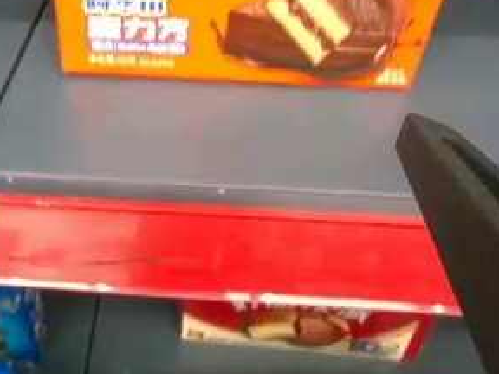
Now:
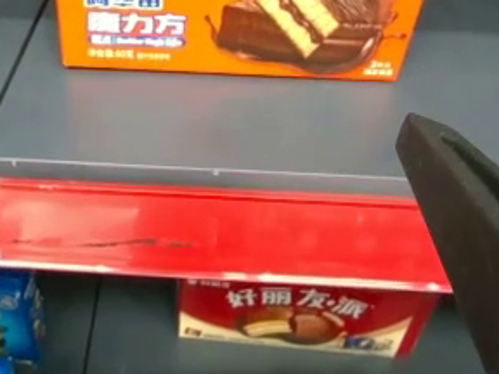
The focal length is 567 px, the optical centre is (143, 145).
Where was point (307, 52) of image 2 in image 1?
[317, 60]
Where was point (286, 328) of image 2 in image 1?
[291, 331]
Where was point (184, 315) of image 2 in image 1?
[187, 317]
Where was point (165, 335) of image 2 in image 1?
[167, 336]
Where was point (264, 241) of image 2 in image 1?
[271, 261]
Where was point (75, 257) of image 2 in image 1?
[73, 275]
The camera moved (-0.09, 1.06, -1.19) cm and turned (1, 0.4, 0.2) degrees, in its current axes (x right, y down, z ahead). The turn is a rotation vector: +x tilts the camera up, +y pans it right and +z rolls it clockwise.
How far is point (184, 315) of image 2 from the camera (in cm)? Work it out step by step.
Same point in image 1: (187, 317)
Lens distortion: small
Corrected for the turn = (187, 317) rotated by (-1, -0.4, -0.2) degrees = (184, 328)
Disparity in y = 328 - 315 = 13 px
Pixels from centre = 328 - 145 = 183 px
Depth = (focal length · move down - pixels from centre · move ahead) / disparity = (567 · 1.06 - 183 · (-1.19)) / 13 = (601.02 - (-217.77)) / 13 = 818.79 / 13 = 63.0 cm
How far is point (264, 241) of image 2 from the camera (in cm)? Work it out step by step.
Same point in image 1: (271, 261)
Lens distortion: small
Corrected for the turn = (271, 261) rotated by (-1, -0.4, -0.2) degrees = (268, 271)
Disparity in y = 271 - 241 = 30 px
Pixels from centre = 271 - 145 = 126 px
Depth = (focal length · move down - pixels from centre · move ahead) / disparity = (567 · 1.06 - 126 · (-1.19)) / 30 = (601.02 - (-149.94)) / 30 = 750.96 / 30 = 25.0 cm
